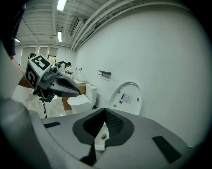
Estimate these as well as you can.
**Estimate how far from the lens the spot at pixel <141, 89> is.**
The spot at pixel <141, 89> sits about 589 mm away.

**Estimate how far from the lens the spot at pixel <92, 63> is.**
The spot at pixel <92, 63> sits about 1499 mm away.

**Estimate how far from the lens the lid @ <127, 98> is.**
The lid @ <127, 98> sits about 638 mm away.

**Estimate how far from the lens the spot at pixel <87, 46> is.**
The spot at pixel <87, 46> sits about 1888 mm away.

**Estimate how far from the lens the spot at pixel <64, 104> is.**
The spot at pixel <64, 104> sits about 1013 mm away.

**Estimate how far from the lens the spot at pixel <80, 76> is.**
The spot at pixel <80, 76> sits about 2379 mm away.

